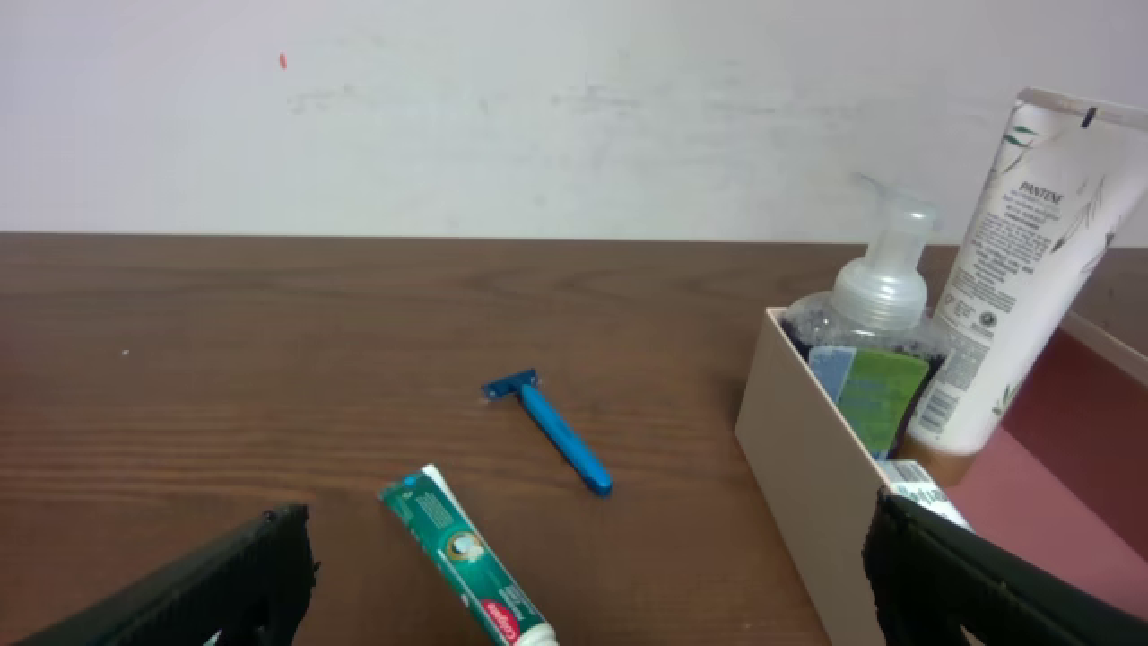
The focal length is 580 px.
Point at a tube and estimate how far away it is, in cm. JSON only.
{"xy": [1066, 182], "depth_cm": 25.4}
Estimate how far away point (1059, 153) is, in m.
0.258
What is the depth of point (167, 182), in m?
0.561
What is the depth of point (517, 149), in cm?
56.9
